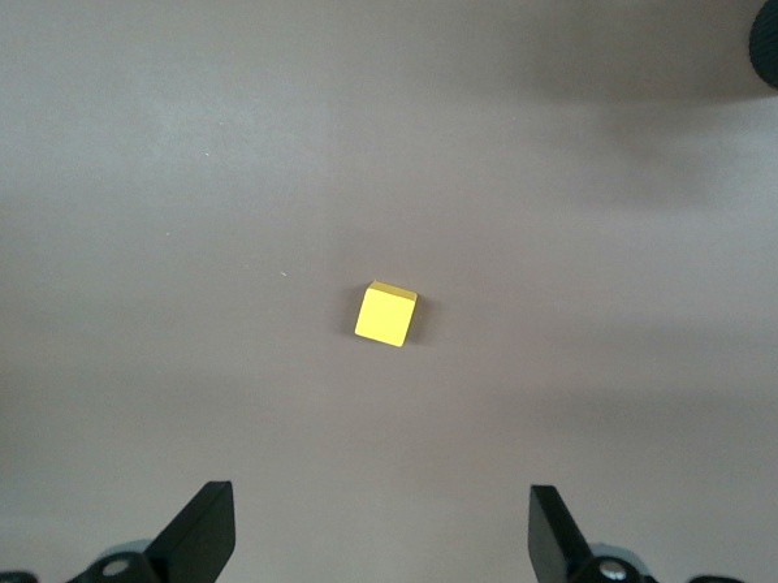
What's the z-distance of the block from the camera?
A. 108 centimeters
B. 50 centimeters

B. 50 centimeters

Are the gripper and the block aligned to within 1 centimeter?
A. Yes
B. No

B. No

